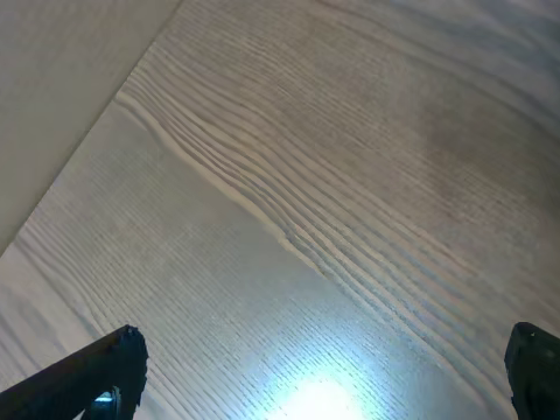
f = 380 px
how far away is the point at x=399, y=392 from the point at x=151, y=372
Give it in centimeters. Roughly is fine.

Around 23 cm, point to point.

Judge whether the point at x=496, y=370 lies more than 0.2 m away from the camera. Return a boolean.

True

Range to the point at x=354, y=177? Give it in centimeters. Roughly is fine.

It's 32 cm away.

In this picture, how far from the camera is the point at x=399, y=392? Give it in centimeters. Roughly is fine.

Somewhere near 28 cm.

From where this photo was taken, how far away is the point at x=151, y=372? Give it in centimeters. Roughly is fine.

The depth is 36 cm.

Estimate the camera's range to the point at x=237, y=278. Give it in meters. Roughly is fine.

Maybe 0.35 m.

